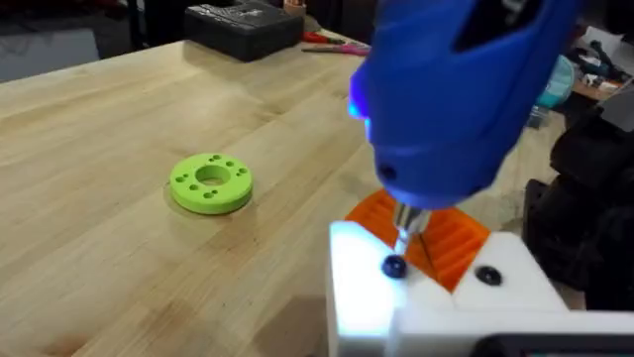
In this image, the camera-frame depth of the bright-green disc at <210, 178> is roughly 41.8 centimetres.
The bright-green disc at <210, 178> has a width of 8.5 centimetres.
